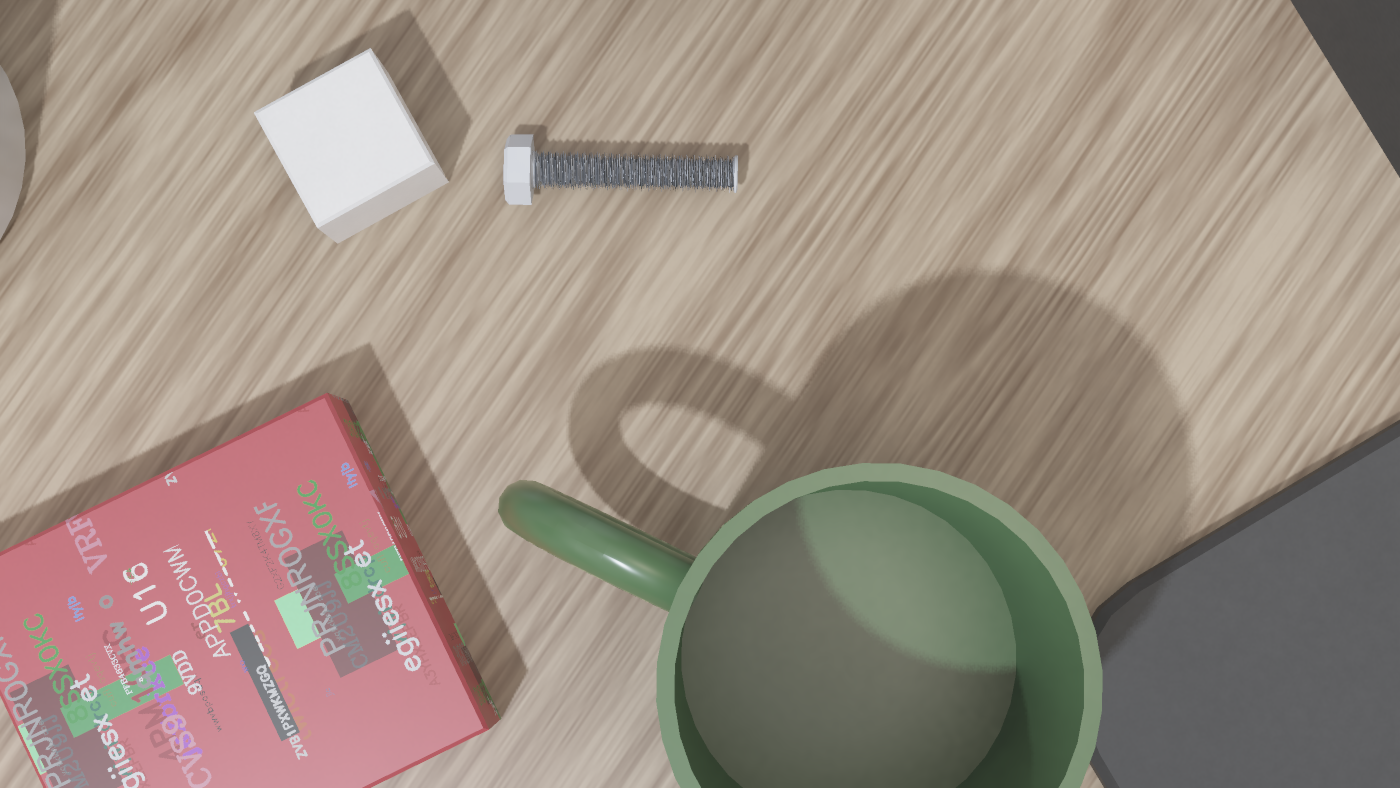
From where the picture was taken, the mug @ (854, 634) is about 47.5 cm away.
The range from the camera to the block @ (351, 147) is 45.9 cm.
From where the picture was taken, the spot at pixel (971, 304) is about 48.2 cm away.
